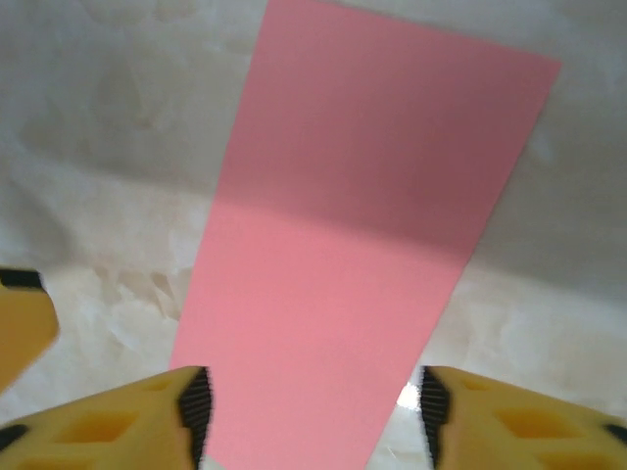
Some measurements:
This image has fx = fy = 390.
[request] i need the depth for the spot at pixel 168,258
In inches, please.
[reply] The camera is 6.8 in from the spot at pixel 168,258.
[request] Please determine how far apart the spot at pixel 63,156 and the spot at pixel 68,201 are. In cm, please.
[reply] Around 2.2 cm, point to point.
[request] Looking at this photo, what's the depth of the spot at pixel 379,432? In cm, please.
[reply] 14.9 cm from the camera.
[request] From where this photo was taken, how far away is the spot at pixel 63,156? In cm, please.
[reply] The depth is 18.6 cm.
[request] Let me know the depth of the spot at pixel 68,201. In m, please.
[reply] Close to 0.190 m.
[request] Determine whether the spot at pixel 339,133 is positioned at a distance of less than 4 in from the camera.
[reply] no
